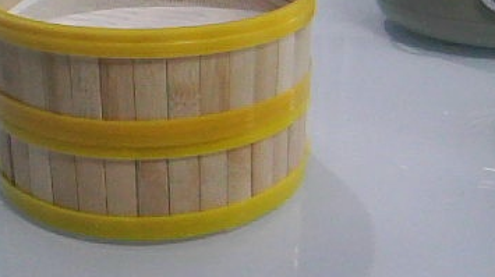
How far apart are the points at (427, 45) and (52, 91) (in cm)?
47.8
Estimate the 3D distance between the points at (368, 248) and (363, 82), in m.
0.265
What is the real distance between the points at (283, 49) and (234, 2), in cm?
14.9
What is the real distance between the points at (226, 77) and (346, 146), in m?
0.178
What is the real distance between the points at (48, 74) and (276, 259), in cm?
16.5
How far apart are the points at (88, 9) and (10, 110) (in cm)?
15.9
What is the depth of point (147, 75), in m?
0.363
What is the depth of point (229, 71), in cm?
37.5
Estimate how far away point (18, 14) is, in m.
0.495
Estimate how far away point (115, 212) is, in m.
0.393
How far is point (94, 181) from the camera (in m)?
0.389
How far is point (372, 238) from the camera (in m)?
0.408
